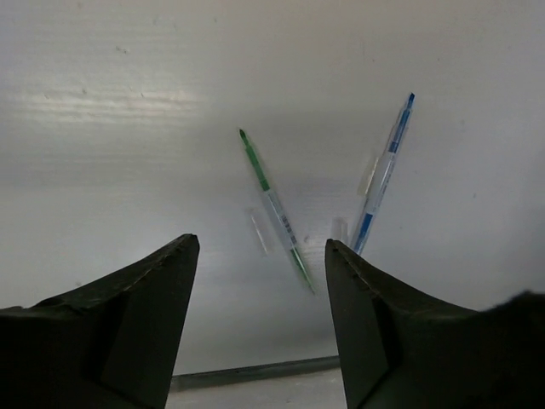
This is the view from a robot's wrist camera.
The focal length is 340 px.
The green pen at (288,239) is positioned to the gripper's right.
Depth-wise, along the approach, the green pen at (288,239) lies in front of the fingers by 0.060 m.
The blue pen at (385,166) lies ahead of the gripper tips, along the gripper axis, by 0.104 m.
